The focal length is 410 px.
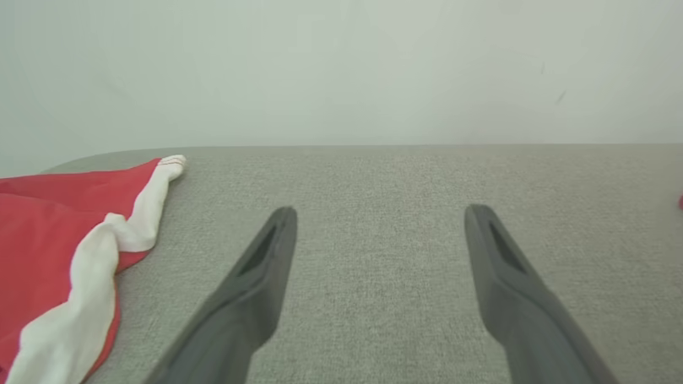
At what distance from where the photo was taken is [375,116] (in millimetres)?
536

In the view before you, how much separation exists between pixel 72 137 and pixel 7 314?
45.6 cm

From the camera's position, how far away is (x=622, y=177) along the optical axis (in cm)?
30.2

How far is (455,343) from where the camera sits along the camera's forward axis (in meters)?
0.179

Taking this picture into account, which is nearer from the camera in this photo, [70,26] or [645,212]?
[645,212]

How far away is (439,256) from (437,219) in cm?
3.9

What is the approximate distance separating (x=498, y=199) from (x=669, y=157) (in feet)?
0.641

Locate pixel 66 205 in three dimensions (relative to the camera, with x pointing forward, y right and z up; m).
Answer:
(0.279, -0.180, -0.009)

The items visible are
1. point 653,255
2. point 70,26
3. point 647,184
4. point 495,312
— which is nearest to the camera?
point 495,312

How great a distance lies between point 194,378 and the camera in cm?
6.2

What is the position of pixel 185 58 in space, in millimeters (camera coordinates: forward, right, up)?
(515, -188, 162)

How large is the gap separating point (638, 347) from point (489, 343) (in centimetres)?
6.9

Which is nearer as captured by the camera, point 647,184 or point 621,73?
point 647,184

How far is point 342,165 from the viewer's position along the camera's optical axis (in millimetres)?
349

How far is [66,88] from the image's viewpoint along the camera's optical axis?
54.2 centimetres

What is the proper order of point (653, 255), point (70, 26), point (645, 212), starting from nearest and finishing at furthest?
point (653, 255) < point (645, 212) < point (70, 26)

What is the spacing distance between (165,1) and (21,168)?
330mm

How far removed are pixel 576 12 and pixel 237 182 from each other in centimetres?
43.4

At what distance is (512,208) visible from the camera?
268 mm

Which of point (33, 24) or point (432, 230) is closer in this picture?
point (432, 230)

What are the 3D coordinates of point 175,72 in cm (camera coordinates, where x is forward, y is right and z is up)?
(52.3, -20.3, 14.8)

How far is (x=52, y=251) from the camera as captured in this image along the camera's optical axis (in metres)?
0.226

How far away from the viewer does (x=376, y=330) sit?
19.0cm
